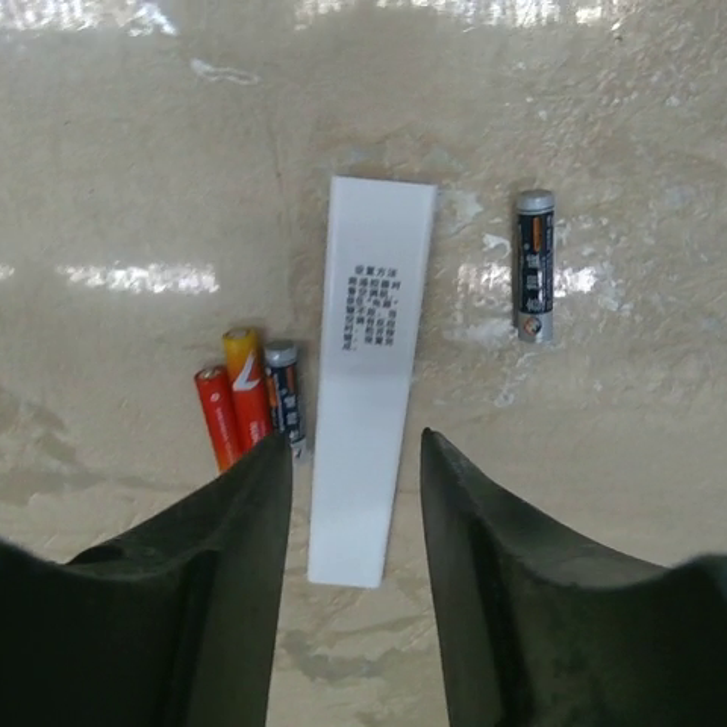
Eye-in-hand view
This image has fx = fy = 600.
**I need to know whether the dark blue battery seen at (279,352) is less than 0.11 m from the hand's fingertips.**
yes

